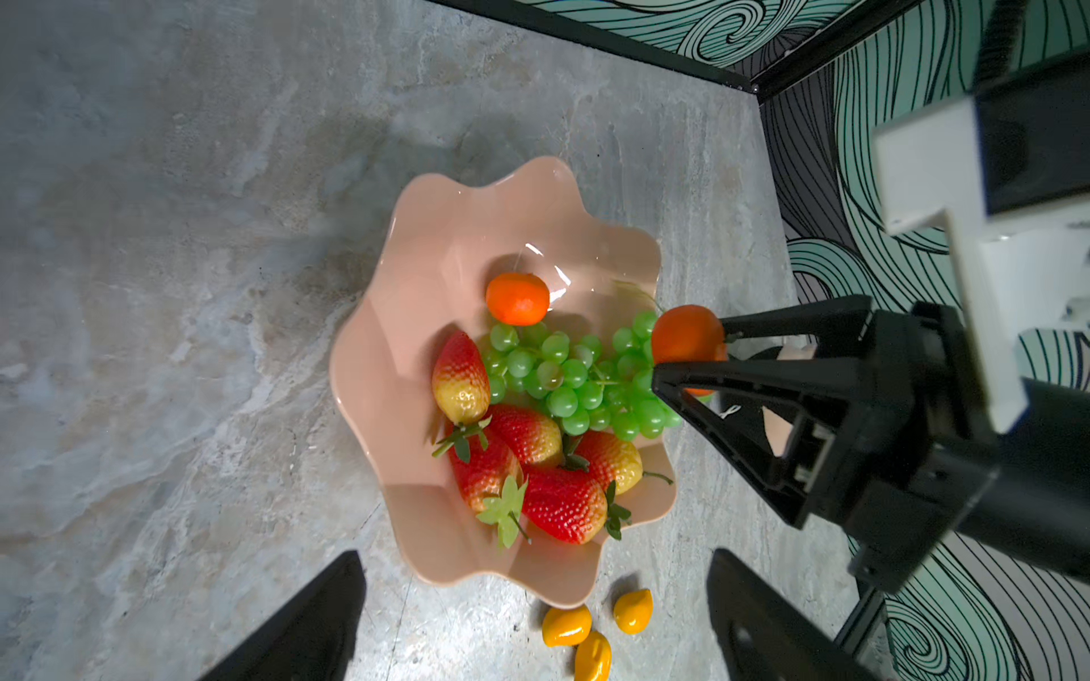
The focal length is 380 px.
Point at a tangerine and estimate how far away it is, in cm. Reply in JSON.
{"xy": [683, 330], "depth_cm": 18.4}
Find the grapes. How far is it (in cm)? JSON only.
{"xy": [572, 377], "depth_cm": 25.1}
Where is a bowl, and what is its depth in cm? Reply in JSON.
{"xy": [448, 235], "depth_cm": 23.4}
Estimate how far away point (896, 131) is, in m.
0.111
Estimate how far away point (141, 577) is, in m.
0.177
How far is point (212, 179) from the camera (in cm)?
20.6
